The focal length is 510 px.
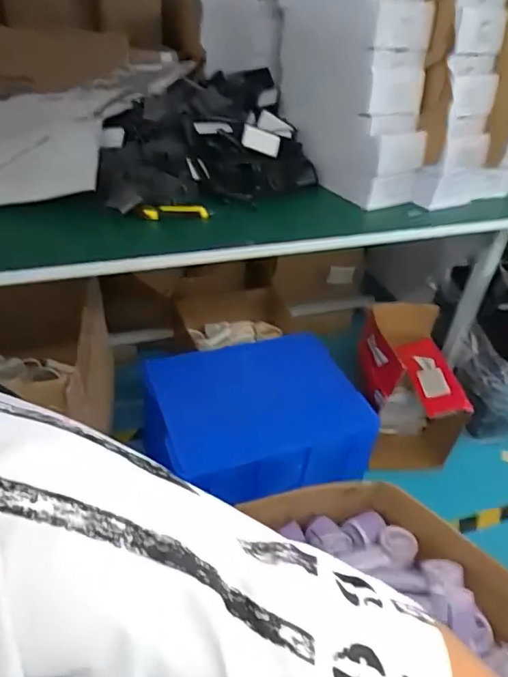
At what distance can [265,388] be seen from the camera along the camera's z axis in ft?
4.255

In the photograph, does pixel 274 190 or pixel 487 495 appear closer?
pixel 274 190

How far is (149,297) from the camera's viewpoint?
5.272 ft

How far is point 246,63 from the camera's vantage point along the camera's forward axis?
1505 millimetres

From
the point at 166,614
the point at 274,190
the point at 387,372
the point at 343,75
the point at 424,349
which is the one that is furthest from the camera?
the point at 424,349

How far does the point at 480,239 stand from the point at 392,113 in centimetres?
49.6

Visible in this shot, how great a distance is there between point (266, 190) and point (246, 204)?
0.332 feet

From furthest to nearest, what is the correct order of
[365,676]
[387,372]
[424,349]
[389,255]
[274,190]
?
[389,255]
[424,349]
[387,372]
[274,190]
[365,676]

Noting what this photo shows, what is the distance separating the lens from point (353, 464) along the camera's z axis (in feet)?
3.948

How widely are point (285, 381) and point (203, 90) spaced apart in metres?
0.784

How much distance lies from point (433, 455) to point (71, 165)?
1307mm

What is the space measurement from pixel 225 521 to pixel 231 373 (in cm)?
108.5

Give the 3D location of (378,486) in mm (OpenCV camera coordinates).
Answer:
(223, 266, 915)

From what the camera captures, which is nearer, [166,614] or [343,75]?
[166,614]

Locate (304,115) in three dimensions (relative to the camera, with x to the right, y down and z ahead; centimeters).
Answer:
(12.4, -55.1, 126.4)

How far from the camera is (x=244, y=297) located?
66.79 inches

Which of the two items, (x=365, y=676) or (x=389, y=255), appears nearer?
(x=365, y=676)

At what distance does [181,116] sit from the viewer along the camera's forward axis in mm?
1217

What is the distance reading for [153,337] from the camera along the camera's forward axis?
67.49 inches

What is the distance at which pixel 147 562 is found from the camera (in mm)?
187

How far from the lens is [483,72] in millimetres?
1003

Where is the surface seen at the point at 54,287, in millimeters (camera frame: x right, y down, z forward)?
(-404, -103, 1039)

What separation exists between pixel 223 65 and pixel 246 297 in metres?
0.741
